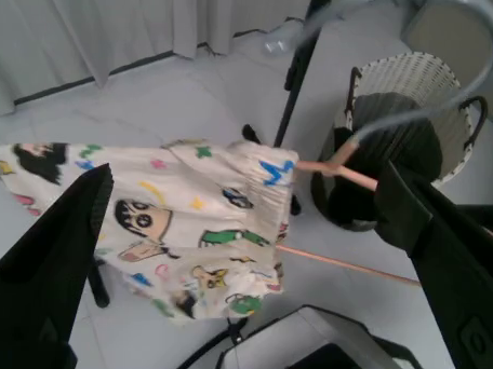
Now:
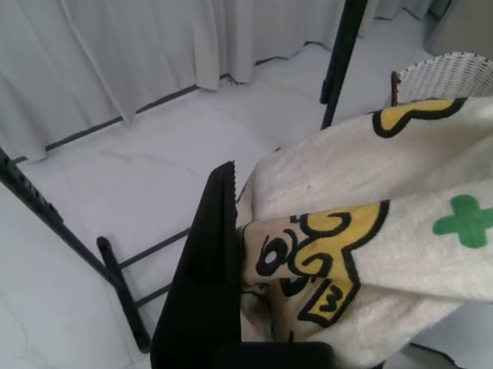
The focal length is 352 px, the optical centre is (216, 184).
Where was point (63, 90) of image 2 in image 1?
[34, 44]
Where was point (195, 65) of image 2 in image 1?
[173, 32]
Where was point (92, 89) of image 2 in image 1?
[65, 46]
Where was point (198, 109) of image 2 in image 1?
[172, 77]
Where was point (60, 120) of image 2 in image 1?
[30, 75]
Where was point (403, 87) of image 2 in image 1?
[365, 81]
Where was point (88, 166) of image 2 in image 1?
[57, 125]
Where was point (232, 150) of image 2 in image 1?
[202, 122]
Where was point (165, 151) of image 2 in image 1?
[136, 117]
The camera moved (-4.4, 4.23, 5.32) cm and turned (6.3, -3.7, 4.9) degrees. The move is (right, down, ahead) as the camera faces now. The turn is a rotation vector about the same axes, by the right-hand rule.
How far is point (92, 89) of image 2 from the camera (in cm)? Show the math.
Match in image 1: (65, 46)
Lens distortion: small
Corrected for the turn = (65, 46) rotated by (-6.3, 3.7, -4.9) degrees = (87, 103)
Shift in y = 103 - 89 = 14 px
Pixels from centre = 103 - 184 = -81 px
Depth = (focal length * move down - pixels from centre * move ahead) / shift = (352 * 4.23 - (-81) * 5.32) / 14 = (1488.96 - (-430.92)) / 14 = 1919.88 / 14 = 137.1 cm
